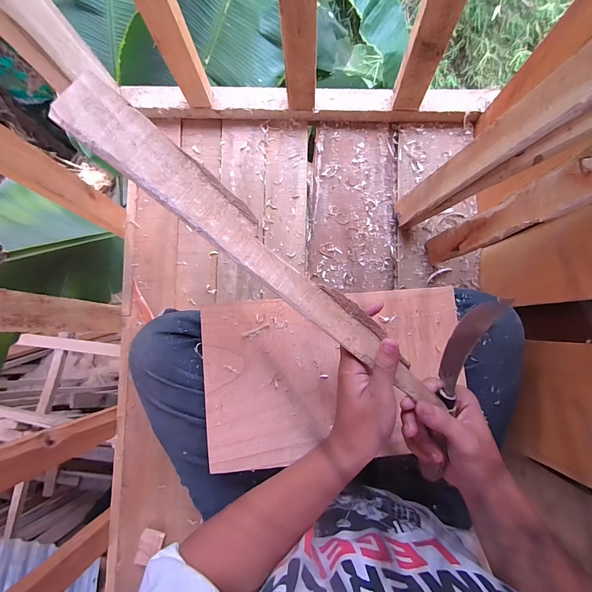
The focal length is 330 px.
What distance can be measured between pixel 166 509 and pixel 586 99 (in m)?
0.886

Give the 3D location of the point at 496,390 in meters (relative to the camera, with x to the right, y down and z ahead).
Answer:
(0.266, 0.125, 0.441)

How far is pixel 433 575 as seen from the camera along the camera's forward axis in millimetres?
300

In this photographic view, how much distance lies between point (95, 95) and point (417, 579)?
20.71 inches

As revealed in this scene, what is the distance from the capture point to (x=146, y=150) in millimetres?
308

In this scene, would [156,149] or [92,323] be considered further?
[92,323]

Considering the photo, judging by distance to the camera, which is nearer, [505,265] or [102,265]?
[505,265]

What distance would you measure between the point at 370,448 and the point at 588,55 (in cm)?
42.0

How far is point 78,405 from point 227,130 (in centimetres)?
165.9

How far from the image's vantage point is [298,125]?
686 millimetres

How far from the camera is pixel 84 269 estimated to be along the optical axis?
1.037 metres

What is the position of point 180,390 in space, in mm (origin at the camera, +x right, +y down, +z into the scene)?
(-151, 123, 434)

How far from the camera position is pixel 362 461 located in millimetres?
314

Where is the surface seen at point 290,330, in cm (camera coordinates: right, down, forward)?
(-0.7, 4.4, 42.6)

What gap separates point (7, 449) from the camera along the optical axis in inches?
17.51

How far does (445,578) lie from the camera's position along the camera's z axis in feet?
0.974

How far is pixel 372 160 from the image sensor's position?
2.238ft

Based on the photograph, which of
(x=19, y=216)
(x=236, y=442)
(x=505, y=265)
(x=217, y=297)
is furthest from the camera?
(x=19, y=216)

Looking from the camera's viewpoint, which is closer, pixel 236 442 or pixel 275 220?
pixel 236 442

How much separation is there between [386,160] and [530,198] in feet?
1.097

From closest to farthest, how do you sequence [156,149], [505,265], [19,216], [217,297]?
[156,149] < [505,265] < [217,297] < [19,216]

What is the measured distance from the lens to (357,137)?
0.686 meters

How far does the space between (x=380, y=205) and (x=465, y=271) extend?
0.212 metres
